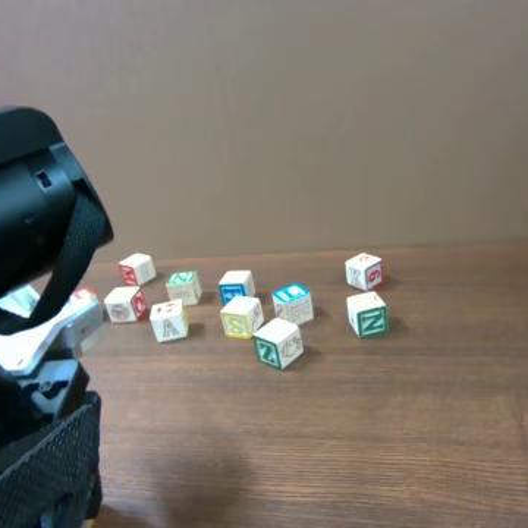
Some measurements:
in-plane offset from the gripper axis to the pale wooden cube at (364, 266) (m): right: 0.037 and down: 0.149
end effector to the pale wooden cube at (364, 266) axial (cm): 40.2
